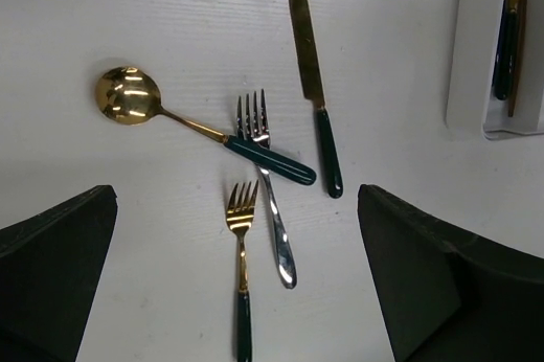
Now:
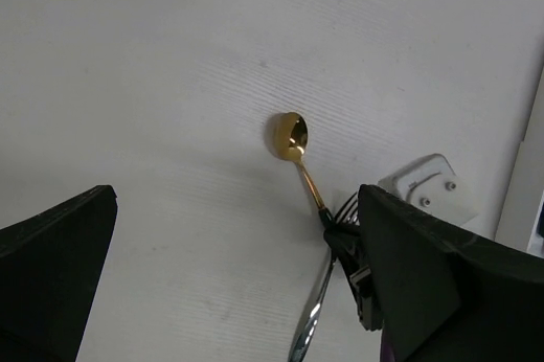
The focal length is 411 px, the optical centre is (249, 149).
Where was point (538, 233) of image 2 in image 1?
[494, 96]
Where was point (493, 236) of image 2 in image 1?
[443, 115]
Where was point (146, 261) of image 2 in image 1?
hidden
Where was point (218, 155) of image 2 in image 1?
[58, 133]
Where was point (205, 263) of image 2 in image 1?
hidden
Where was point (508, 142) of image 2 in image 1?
out of view
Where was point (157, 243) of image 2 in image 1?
hidden
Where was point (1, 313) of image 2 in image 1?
on the gripper
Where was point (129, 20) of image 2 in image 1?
out of view
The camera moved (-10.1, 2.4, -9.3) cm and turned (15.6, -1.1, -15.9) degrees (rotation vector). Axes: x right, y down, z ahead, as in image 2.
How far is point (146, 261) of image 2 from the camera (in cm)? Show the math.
Same point in image 1: hidden, so can't triangulate
Depth by eye ≈ 36.2 cm
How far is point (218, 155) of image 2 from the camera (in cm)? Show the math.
Same point in image 1: (58, 133)
Lens distortion: small
Corrected for the turn = (58, 133) rotated by (-15.6, 1.1, 15.9) degrees = (62, 193)
Shift in x = 62 − 218 = -156 px
Pixels from centre = 62 − 249 = -187 px
Depth = (focal length × move right − pixels from centre × move ahead) ÷ shift = (411 × (-10.1) − (-187) × (-9.3)) ÷ (-156) = (-4151.1 − 1739.1) ÷ (-156) = -5890.2 ÷ (-156) = 37.8 cm
